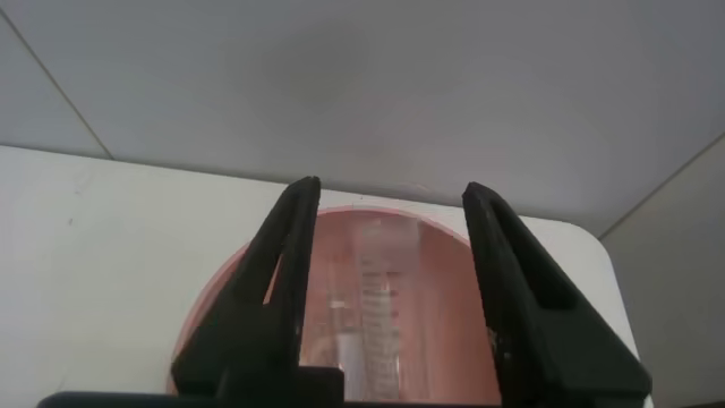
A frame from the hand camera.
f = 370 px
Would you say the spot at pixel <135, 142> or the spot at pixel <62, 274> is farther from the camera? Answer in a sentence. The spot at pixel <135, 142> is farther.
Would you say the spot at pixel <683, 169> or the spot at pixel <530, 79> is farther from the camera? Answer in a sentence. The spot at pixel <683, 169> is farther.
Would you say the spot at pixel <557, 330> or the spot at pixel <536, 226> is farther from the camera? Answer in a sentence. The spot at pixel <536, 226> is farther.
How far are the spot at pixel <557, 330> and the spot at pixel <527, 118> from each other? Answer in a sentence. I get 6.4 inches.
depth from camera for the spot at pixel <527, 118>
Tell me briefly. 8.3 inches or so.
Report the point-to-point distance between the spot at pixel <135, 142> and the spot at pixel <62, 274>. Tell me briefly. 4.0 inches
